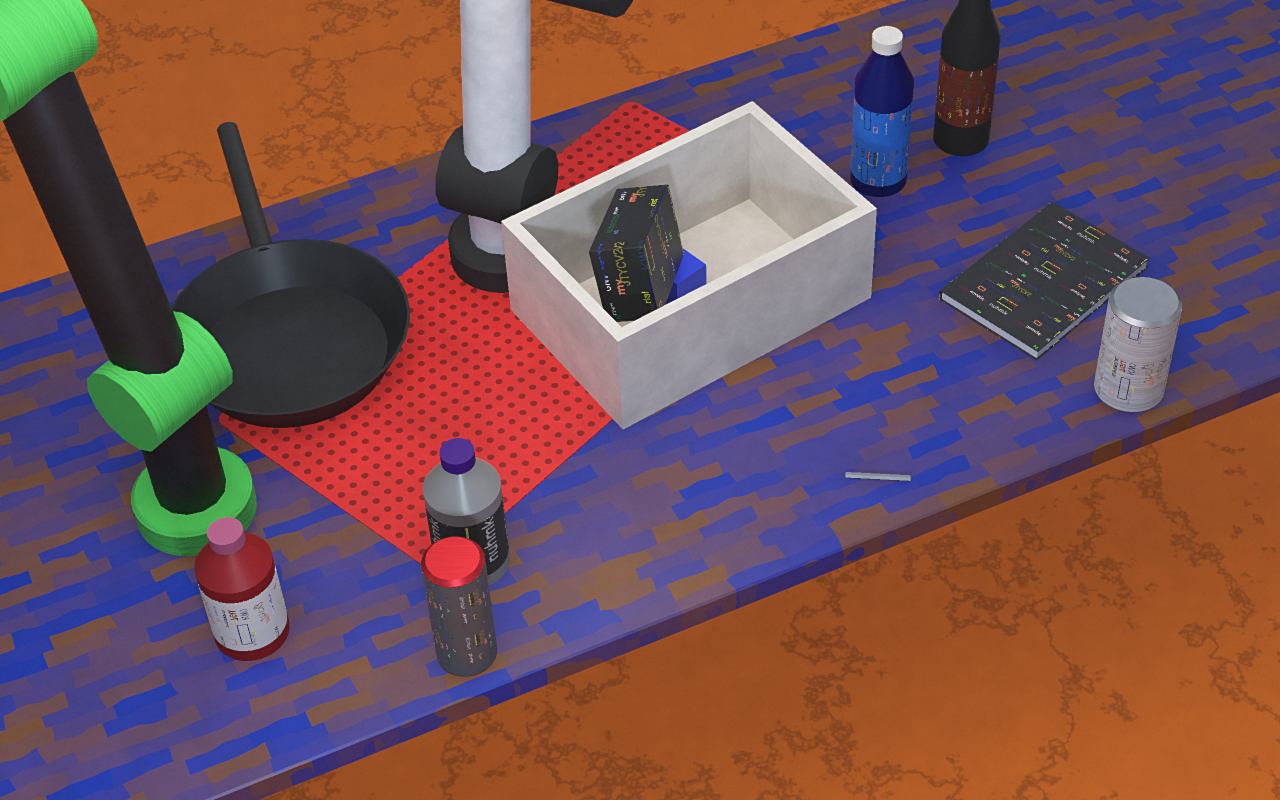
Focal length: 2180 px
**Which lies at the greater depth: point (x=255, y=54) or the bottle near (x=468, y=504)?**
point (x=255, y=54)

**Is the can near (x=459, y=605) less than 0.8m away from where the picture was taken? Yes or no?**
no

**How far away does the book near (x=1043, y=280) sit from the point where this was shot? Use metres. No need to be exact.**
approximately 2.2m

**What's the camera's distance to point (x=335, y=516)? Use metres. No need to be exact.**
approximately 2.0m

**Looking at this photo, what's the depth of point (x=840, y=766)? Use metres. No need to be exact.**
approximately 2.5m

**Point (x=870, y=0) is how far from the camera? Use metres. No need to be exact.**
approximately 3.5m

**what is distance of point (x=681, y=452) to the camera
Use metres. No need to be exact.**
approximately 2.0m

